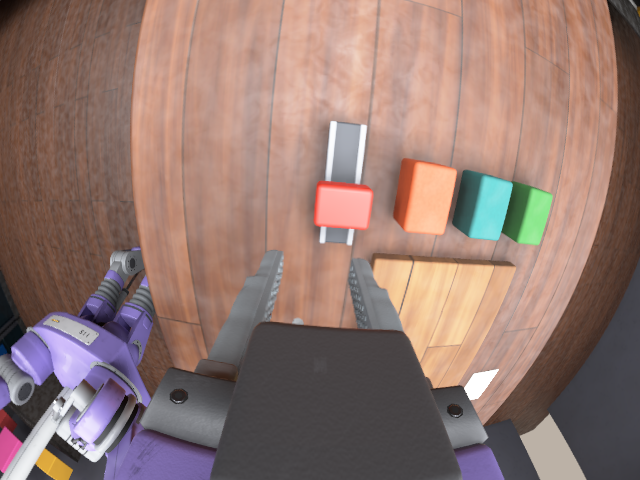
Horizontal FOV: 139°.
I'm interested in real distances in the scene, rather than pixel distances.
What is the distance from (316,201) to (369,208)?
6.1 centimetres

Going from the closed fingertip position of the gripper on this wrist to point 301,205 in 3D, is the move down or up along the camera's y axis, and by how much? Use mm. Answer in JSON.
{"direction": "up", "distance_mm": 65}

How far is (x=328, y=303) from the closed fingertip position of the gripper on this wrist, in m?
0.28

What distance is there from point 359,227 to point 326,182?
6.5 centimetres

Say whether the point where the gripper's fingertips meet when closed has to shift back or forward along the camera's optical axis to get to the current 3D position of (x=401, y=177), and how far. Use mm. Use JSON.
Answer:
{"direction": "forward", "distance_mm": 167}

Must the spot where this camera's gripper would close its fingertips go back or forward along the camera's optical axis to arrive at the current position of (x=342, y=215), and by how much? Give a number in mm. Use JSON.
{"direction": "forward", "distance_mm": 129}

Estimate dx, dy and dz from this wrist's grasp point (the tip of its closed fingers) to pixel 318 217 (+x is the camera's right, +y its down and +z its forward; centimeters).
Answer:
(0.1, -4.2, 13.0)

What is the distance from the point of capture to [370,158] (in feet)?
1.12

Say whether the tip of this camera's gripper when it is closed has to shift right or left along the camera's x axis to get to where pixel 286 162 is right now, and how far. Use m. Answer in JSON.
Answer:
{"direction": "left", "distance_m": 0.043}

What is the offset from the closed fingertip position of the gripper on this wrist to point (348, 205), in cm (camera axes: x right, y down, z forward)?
(3.4, -5.5, 12.5)

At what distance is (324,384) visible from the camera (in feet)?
0.12

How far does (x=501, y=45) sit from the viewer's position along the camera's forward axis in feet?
0.86

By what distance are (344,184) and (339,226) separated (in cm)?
4.9

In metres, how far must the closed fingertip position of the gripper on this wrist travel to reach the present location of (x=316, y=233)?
0.21

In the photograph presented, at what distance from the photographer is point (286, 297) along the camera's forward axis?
42.2cm

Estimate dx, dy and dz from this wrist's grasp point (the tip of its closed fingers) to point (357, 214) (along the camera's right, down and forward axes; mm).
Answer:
(45, -46, 129)

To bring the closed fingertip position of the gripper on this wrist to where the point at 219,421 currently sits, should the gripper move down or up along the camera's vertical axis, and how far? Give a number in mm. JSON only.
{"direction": "down", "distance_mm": 22}

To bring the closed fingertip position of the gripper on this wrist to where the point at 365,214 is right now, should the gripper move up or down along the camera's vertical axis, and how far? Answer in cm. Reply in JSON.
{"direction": "up", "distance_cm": 4.6}

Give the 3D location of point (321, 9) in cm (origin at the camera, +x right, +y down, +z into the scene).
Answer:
(0.2, -31.0, 25.8)

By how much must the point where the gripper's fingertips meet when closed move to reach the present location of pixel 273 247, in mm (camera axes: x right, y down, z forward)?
(-67, -6, 220)
